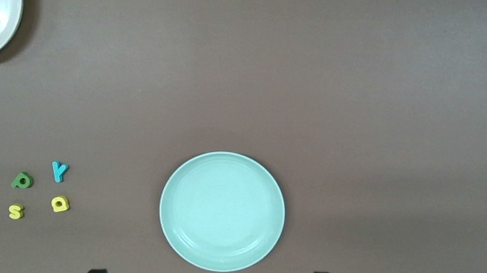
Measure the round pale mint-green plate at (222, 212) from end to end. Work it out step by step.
Real size ≈ 19.7 cm
Edges: (160, 211), (284, 211)
Apparent size = 284 - 160 = 124 px
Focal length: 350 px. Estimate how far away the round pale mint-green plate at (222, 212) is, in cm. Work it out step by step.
Depth = focal length · real size / apparent size = 350 · 19.7 / 124 = 55.6 cm
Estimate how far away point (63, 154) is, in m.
0.569
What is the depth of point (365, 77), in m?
0.527
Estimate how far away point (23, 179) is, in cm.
57.9
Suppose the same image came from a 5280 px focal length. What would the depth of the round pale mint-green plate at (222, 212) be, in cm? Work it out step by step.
Depth = focal length · real size / apparent size = 5280 · 19.7 / 124 = 838.8 cm
